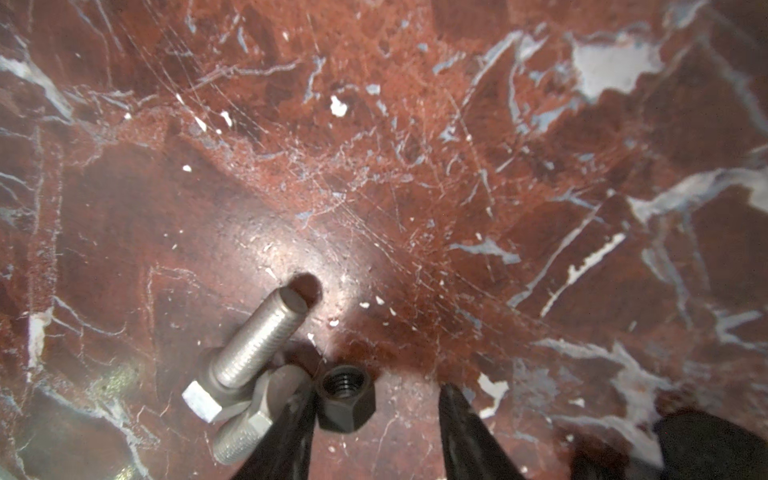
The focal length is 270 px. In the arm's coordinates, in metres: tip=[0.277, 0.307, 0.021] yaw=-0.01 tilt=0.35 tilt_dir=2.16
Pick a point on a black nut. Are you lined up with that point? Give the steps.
Black nut: pixel (345, 401)
Where the gripper would land: (377, 394)
Error right in the image ≈ -0.008 m
Error up in the image ≈ 0.004 m
Image right, in the arm's axes = (cos(yaw), sin(yaw)) = (cos(-0.01), sin(-0.01)) = (1.000, -0.010)
Image up, in the arm's axes = (-sin(yaw), cos(yaw)) = (0.010, 1.000)
Move = error right · image right + error up · image up = -0.008 · (1.000, -0.010) + 0.004 · (0.010, 1.000) = (-0.008, 0.004) m
Target = tip + move = (0.277, 0.307) + (-0.008, 0.004) = (0.269, 0.311) m
Distance to move = √((-0.008)² + 0.004²) = 0.009 m
Lined up (within 0.02 m)? 0.009 < 0.02, so yes
